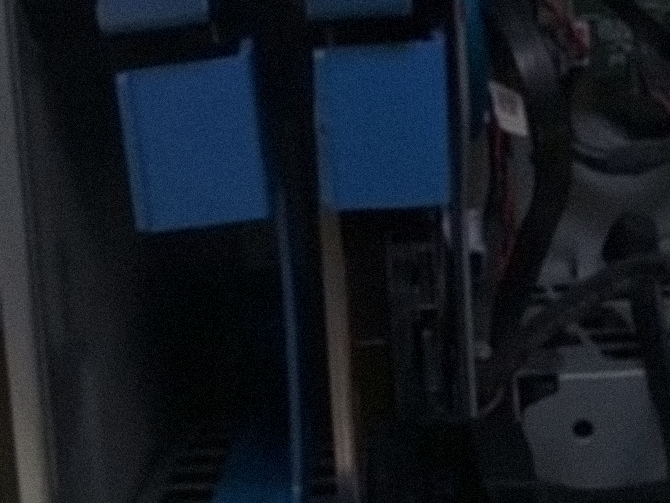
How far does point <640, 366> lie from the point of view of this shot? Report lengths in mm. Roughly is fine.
229 mm
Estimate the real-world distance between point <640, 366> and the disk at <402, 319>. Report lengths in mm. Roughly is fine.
80 mm
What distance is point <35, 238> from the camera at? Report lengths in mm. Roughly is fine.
159 mm
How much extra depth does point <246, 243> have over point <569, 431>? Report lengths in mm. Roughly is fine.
86 mm
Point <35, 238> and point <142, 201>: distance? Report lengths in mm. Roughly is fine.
17 mm
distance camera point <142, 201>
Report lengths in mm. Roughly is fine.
163 mm
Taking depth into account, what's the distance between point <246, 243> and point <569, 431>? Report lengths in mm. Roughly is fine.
124 mm
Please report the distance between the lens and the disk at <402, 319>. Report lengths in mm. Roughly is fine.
173 mm
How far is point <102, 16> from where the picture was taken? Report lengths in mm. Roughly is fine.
154 mm
